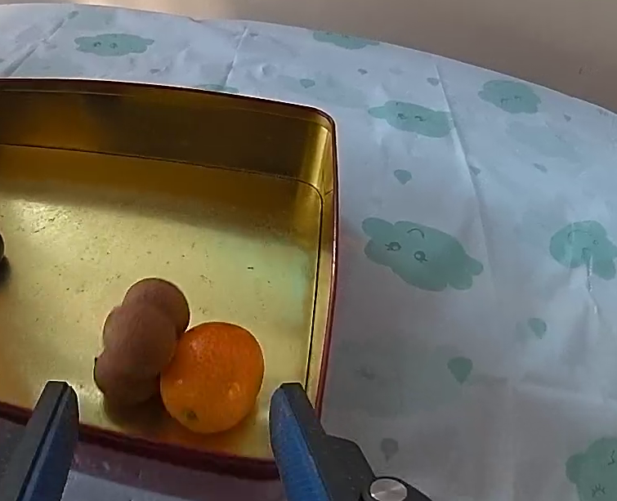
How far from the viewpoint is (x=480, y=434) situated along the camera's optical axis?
0.632 feet

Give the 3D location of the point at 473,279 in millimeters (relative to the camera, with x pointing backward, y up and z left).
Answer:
(-252, -14, -86)

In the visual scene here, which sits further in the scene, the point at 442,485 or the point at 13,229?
the point at 13,229

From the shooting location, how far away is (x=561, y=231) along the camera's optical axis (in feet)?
0.958

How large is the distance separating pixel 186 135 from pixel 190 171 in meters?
0.021

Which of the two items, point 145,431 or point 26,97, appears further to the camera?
point 26,97

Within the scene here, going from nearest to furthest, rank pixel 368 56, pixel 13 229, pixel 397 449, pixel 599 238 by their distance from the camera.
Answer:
pixel 397 449
pixel 13 229
pixel 599 238
pixel 368 56

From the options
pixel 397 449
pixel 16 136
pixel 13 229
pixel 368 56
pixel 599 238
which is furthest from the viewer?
pixel 368 56

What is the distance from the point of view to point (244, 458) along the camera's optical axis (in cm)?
12.5

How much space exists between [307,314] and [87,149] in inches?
6.29

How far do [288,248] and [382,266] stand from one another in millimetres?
47

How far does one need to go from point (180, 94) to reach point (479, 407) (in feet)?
0.667

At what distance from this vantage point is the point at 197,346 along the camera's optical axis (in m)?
0.165

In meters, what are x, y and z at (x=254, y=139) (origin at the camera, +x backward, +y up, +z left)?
(-0.258, 0.058, 0.027)

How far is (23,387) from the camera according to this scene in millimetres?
170

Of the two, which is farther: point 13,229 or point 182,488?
point 13,229

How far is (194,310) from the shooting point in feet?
0.691

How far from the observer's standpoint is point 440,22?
1.664ft

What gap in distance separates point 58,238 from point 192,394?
0.119 meters

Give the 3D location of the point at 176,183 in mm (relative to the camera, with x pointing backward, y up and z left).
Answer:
(-263, 36, 70)

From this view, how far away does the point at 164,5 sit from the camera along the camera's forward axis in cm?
53.3

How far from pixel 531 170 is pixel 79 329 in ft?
1.008

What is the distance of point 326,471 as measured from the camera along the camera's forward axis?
8.5cm
